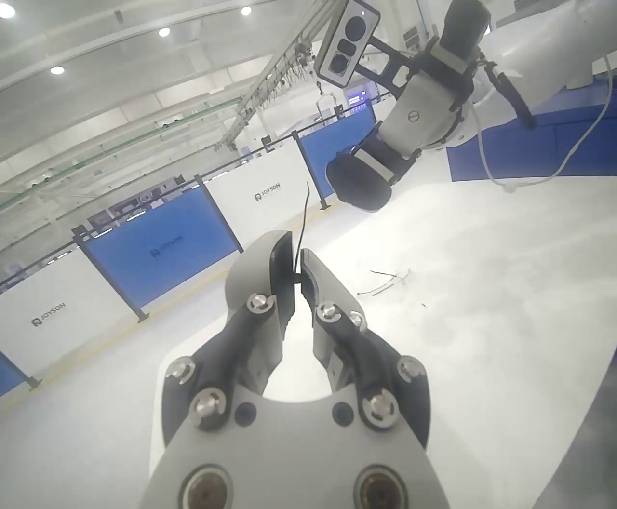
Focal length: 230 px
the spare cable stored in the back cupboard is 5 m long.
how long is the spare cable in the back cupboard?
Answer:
5 m
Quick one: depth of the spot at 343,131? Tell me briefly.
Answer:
The depth of the spot at 343,131 is 11 feet.
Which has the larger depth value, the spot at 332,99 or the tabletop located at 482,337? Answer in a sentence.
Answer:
Depth comparison of the spot at 332,99 and the tabletop located at 482,337: the farther is the spot at 332,99.
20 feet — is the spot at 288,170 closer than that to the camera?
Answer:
yes
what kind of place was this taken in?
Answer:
it's a big, bright indoor space with ceiling lights and a row of partition panels, like a workshop or lab.
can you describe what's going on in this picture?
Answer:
a grey two-fingered gripper is holding a thin dark strand over a white surface, where a few more thin dark bits are lying. another robot arm with a camera attached reaches in from the upper right. behind them are blue and white panels in a large bright hall.
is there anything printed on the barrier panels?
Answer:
yes, they have a small logo with the word joyson on them.
